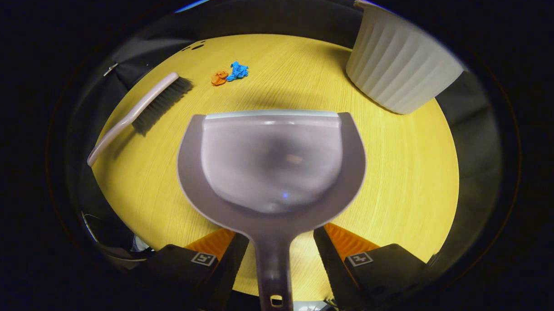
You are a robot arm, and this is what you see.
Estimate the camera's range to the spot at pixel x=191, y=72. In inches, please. approximately 10.2 inches
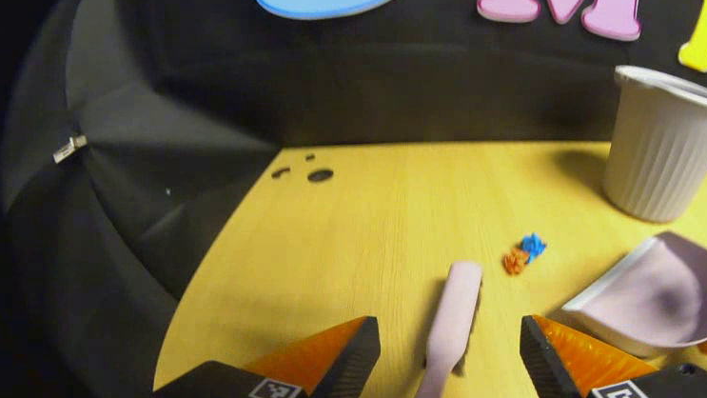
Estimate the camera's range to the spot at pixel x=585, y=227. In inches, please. approximately 13.7 inches
